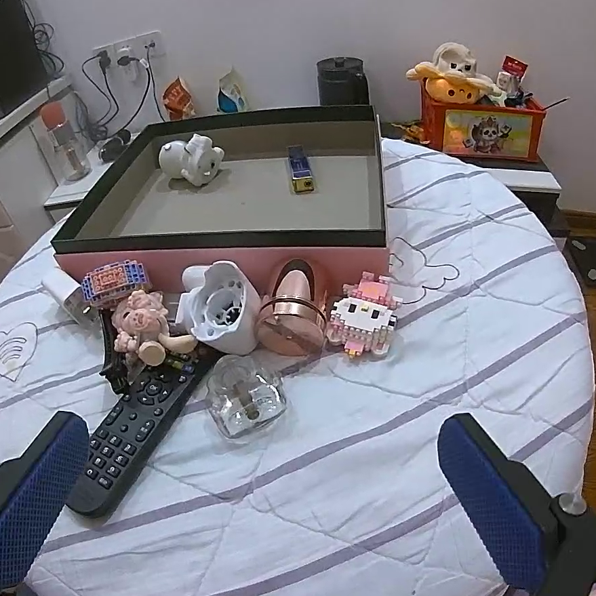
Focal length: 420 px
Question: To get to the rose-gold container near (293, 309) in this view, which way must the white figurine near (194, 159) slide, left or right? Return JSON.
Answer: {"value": "right"}

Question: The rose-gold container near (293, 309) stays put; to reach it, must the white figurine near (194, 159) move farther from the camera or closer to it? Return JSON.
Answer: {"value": "closer"}

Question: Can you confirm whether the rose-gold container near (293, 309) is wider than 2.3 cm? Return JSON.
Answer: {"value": true}

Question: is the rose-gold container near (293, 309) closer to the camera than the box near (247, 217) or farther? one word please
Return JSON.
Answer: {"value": "closer"}

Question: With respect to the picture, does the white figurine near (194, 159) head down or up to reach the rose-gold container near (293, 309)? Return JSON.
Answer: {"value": "down"}

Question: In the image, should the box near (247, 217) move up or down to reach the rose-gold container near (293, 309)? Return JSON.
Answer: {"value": "down"}

